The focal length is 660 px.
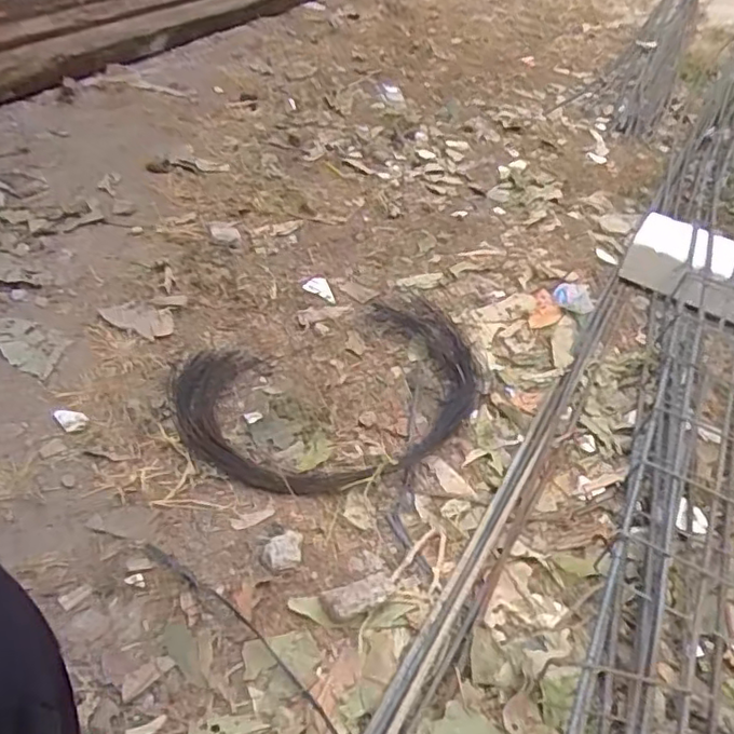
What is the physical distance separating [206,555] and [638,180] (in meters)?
1.949

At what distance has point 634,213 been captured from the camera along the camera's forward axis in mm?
2034

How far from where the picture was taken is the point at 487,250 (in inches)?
67.77

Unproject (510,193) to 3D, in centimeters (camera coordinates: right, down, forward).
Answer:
(44.0, -53.3, 203.2)

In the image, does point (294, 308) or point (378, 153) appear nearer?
point (294, 308)

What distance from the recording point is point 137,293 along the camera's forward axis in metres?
1.409

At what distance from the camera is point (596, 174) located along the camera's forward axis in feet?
7.290

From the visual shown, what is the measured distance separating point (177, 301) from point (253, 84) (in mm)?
1576

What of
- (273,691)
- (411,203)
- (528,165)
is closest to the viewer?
(273,691)

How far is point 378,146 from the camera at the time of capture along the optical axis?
7.567 feet

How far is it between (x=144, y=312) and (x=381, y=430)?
56.5cm

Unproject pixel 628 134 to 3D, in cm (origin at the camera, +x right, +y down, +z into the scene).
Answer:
(103.2, -91.7, 260.3)

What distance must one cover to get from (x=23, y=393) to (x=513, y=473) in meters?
0.845

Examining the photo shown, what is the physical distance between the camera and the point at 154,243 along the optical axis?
5.262 ft

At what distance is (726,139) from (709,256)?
1.108m

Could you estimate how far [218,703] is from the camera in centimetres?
75.6

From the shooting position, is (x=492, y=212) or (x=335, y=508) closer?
(x=335, y=508)

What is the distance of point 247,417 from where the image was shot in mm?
1118

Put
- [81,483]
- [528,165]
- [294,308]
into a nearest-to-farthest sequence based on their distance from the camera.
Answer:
[81,483]
[294,308]
[528,165]

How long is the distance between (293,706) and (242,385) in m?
0.571

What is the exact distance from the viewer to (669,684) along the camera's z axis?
0.849 metres

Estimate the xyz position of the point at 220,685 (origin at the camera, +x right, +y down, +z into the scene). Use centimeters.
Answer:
(-17.1, 37.2, 77.1)

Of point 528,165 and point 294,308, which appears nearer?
point 294,308
